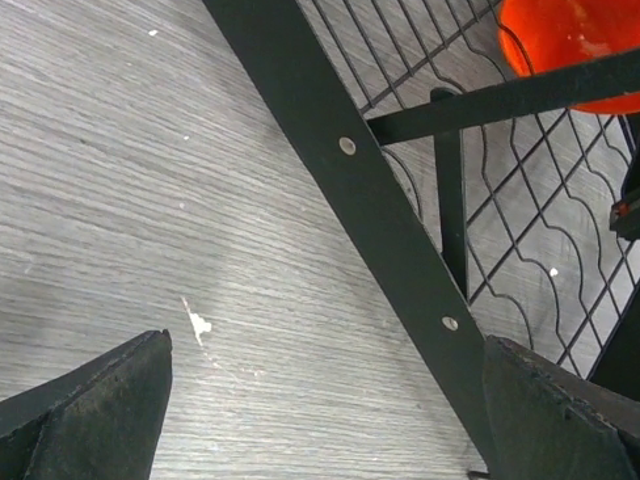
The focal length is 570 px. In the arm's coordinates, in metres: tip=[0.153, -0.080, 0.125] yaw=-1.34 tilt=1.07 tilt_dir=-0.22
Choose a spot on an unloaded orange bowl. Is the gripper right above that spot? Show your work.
Unloaded orange bowl: at (588, 11)
Where the gripper would land: (160, 331)
Offset right in the picture ≈ 0.241 m
Offset up in the picture ≈ 0.190 m
Picture right, in the arm's axes = (cos(yaw), sin(yaw)) = (cos(-1.34), sin(-1.34)) = (0.229, -0.973)
Picture up, in the arm's axes = (-sin(yaw), cos(yaw)) = (0.973, 0.229)
Move = offset right × picture right + offset up × picture up = 0.241 × (0.229, -0.973) + 0.190 × (0.973, 0.229) = (0.240, -0.191) m
Target = tip + move = (0.153, -0.080) + (0.240, -0.191) = (0.393, -0.271) m
Distance to move = √(0.240² + (-0.191)²) = 0.307 m
Lined up (within 0.02 m)? 0.307 ≥ 0.02, so no
